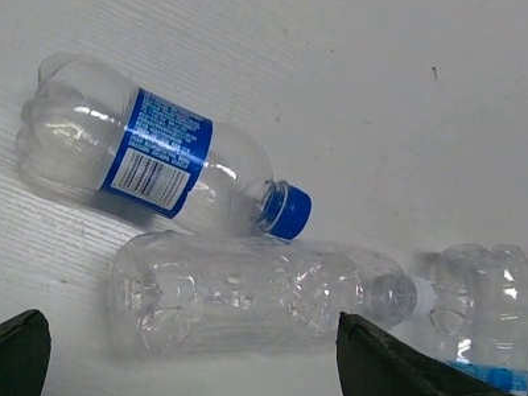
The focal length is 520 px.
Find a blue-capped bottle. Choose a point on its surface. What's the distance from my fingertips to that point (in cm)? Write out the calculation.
Where the fingertips would meet: pixel (190, 324), depth ≈ 14.9 cm
Blue-capped bottle: pixel (97, 132), depth ≈ 24.1 cm
Ahead = object depth − fingertip depth = 24.1 − 14.9 = 9.2 cm
Right of the fingertips ≈ -4.7 cm
Down from the fingertips ≈ -7.9 cm
Straight-line distance = √(ahead² + right² + down²) = √(9.2² + (-4.7)² + (-7.9)²) = 13.0 cm
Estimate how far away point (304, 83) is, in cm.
34.4
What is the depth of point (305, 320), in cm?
29.4
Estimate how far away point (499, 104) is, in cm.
40.3
